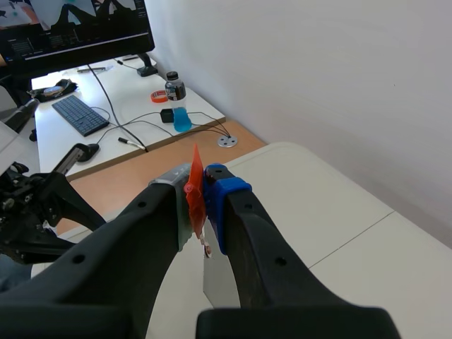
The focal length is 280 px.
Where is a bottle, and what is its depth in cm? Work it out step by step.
Position in the image: (174, 87)
Edges: (171, 71), (184, 131)
Size in the image = sqrt((184 - 171)**2 + (131 - 71)**2) = 61 px
Actual size ~ 22.8 cm
Distance = focal length * actual size / size in the image = 280 * 22.8 / 61 = 104.7 cm
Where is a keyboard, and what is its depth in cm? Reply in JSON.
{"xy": [83, 119], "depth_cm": 116.9}
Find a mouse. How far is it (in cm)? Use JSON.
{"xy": [93, 147], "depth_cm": 99.8}
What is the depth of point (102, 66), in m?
1.67
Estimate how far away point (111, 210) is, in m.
0.80
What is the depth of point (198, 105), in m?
1.21
